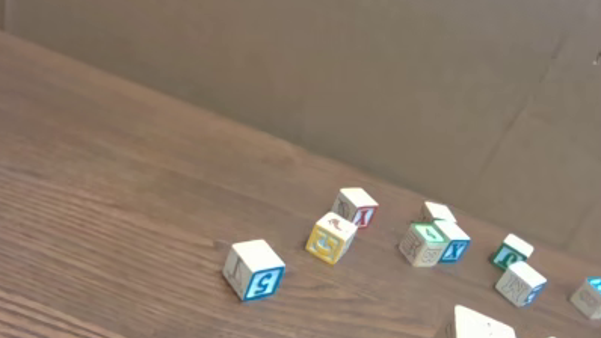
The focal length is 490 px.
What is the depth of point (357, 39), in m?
0.575
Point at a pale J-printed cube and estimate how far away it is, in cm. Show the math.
Location: (254, 269)
Endpoints: (231, 246), (274, 293)
Size in the image = sqrt((274 - 231)**2 + (293 - 246)**2) = 64 px
True size ~ 4.7 cm
Distance from the camera = focal length * true size / size in the image = 490 * 4.7 / 64 = 36.0 cm
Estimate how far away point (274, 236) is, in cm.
43.6
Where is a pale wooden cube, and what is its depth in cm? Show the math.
Location: (523, 282)
Endpoints: (504, 272), (536, 297)
Size in the image = sqrt((536 - 504)**2 + (297 - 272)**2) = 41 px
True size ~ 3.8 cm
Distance from the camera = focal length * true size / size in the image = 490 * 3.8 / 41 = 45.4 cm
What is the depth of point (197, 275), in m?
0.359
